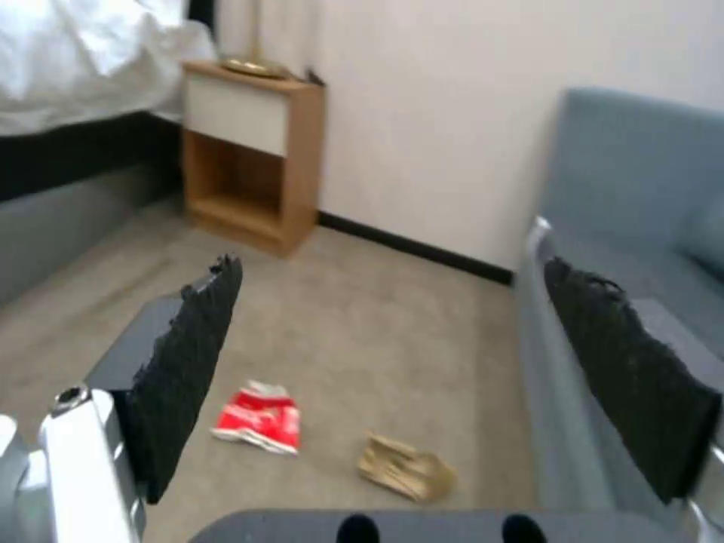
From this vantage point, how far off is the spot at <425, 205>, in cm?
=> 145 cm from the camera.
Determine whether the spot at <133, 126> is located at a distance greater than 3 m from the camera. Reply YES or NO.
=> NO
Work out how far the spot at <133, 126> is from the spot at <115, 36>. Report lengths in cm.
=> The distance is about 35 cm.
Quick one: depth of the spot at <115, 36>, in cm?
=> It's 91 cm away.
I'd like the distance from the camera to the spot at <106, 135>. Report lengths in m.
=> 1.11 m.
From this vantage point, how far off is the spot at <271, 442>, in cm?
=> Close to 72 cm.
